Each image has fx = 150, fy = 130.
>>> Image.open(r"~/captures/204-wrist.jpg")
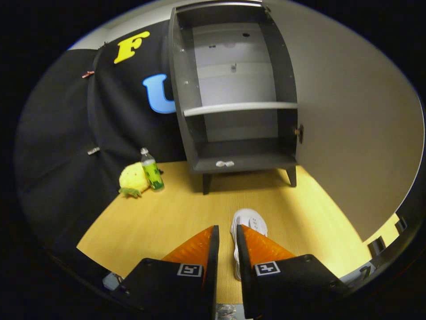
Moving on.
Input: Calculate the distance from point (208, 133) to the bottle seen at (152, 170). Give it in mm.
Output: About 321 mm, straight-line.
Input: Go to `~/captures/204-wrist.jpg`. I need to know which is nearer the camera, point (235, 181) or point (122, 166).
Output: Point (235, 181) is closer.
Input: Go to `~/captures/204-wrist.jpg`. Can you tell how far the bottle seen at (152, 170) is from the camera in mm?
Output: I'd estimate 543 mm.
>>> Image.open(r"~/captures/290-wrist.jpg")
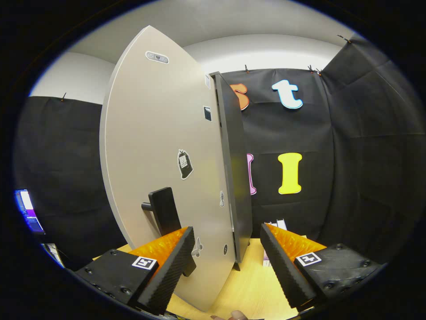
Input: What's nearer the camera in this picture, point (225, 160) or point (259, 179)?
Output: It looks like point (225, 160) is nearer.
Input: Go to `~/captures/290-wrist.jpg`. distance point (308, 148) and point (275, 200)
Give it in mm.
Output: Looks like 424 mm.
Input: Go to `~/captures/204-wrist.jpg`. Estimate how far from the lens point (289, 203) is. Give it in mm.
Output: Looks like 396 mm.
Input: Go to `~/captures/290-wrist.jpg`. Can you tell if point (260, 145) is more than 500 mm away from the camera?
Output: Yep
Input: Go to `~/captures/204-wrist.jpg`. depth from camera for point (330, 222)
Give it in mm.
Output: About 275 mm from the camera.
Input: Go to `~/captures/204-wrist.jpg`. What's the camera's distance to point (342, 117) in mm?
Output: Approximately 167 mm.
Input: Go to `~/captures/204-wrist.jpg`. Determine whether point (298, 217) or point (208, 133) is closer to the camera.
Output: Point (298, 217) is closer.
